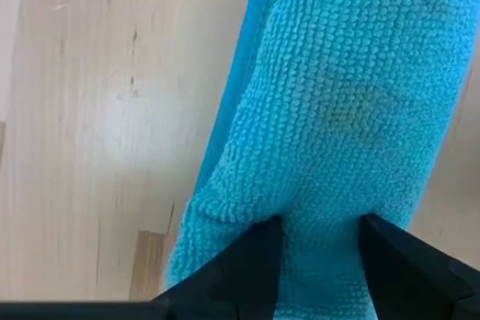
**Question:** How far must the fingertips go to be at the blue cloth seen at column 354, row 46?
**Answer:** 5.5 centimeters.

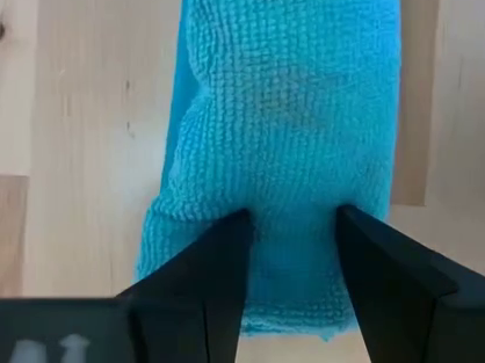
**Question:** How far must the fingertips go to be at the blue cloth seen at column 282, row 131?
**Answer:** 2.8 centimeters.

